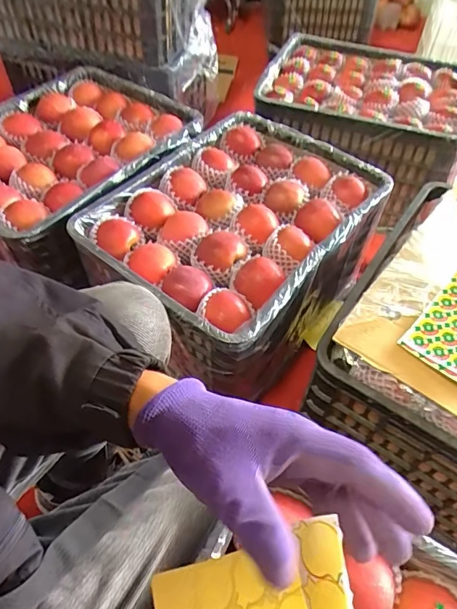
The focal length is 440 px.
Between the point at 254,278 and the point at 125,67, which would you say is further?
the point at 125,67

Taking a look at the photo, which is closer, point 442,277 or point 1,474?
point 1,474

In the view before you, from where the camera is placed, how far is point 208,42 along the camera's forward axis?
117.9 cm

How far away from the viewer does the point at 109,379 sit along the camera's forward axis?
29.7 centimetres

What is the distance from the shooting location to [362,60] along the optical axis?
44.76 inches

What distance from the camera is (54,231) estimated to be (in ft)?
2.51

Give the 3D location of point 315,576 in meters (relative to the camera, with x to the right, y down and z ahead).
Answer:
(0.046, 0.145, 0.235)

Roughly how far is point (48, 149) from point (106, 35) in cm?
32.4

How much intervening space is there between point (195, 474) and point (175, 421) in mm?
35

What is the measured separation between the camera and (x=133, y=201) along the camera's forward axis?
792 millimetres

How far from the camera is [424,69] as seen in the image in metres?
1.12

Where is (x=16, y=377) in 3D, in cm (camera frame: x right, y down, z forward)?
(-14.4, 4.9, 29.9)

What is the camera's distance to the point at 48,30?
40.40 inches

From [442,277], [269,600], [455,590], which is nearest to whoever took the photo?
[269,600]

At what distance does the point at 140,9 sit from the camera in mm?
944

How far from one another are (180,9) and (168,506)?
1.04 meters

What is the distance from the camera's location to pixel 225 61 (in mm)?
1592

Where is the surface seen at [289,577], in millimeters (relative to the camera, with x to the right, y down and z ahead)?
(28, 128, 207)

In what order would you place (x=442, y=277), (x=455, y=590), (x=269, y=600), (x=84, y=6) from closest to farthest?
(x=269, y=600) < (x=455, y=590) < (x=442, y=277) < (x=84, y=6)

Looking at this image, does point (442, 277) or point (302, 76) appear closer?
point (442, 277)

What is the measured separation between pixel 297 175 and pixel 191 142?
0.744ft

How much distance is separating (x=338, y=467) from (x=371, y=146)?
0.93 metres

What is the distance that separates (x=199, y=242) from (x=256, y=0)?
4.749 ft
